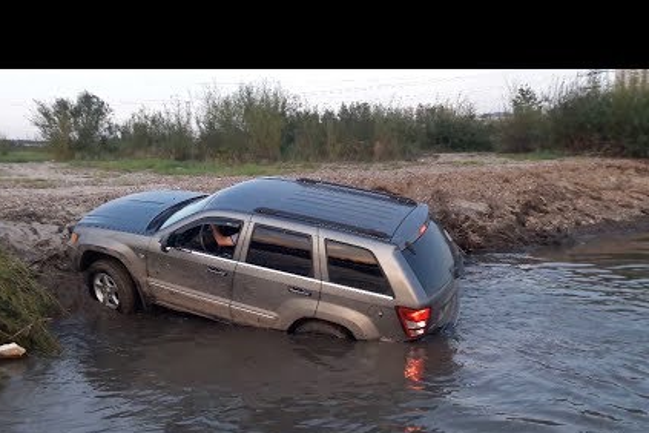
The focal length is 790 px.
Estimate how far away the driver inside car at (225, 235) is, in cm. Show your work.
Opposite edges: (211, 234), (238, 234)
Real size ≈ 30.9 cm
Size in pixels = 238 - 211 = 27 px
Depth = focal length * real size / size in pixels = 790 * 30.9 / 27 = 904.1 cm
